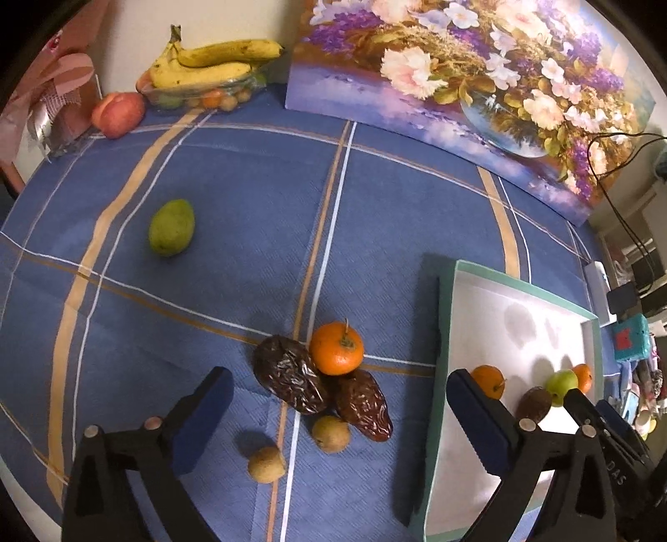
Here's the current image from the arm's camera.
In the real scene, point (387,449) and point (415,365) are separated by 7 cm, point to point.
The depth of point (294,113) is 28 cm.
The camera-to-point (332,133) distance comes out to 27 cm.
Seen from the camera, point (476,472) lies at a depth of 16 cm.
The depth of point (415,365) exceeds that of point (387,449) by 3 cm.
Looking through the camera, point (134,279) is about 17 cm away.
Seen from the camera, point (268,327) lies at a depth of 18 cm.
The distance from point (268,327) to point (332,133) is 24 cm.
